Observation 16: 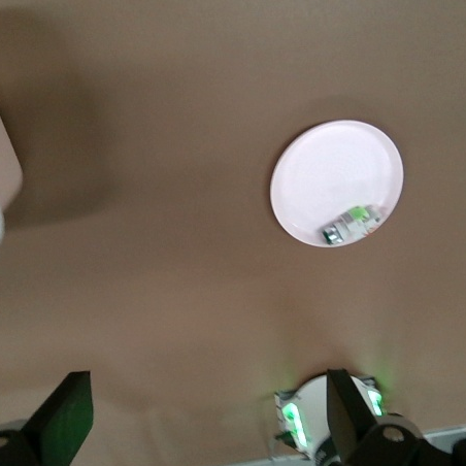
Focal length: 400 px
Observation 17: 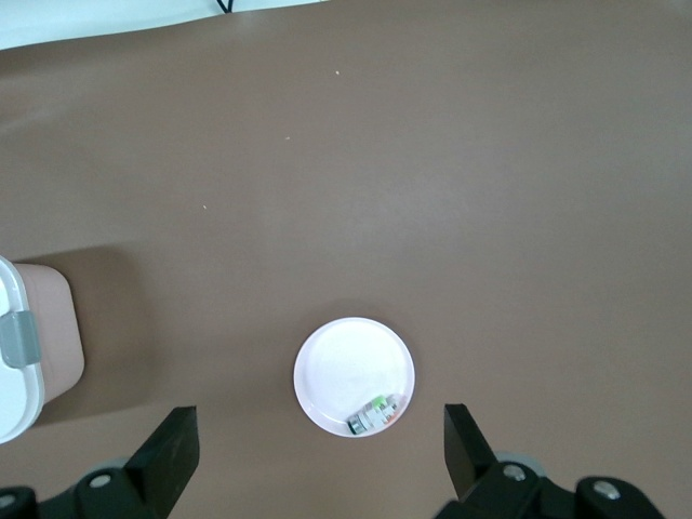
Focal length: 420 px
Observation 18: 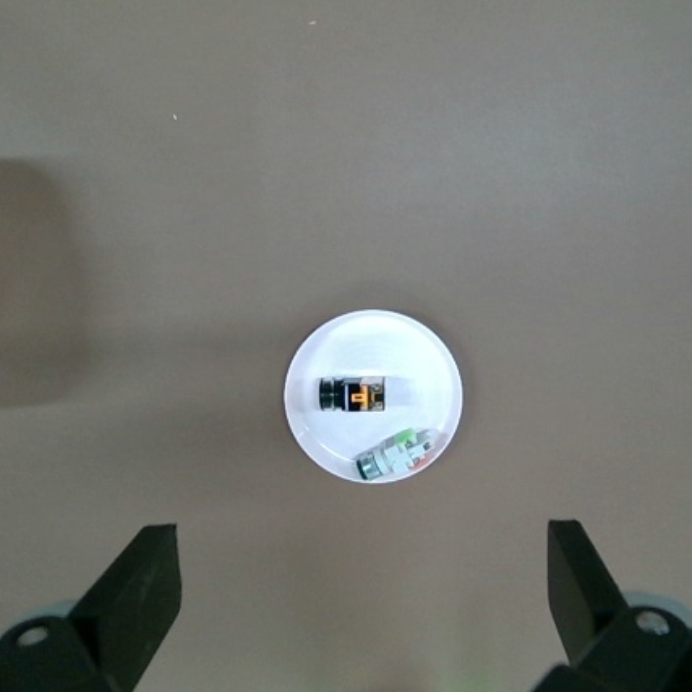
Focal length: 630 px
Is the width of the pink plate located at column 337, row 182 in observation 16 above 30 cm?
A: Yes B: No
B
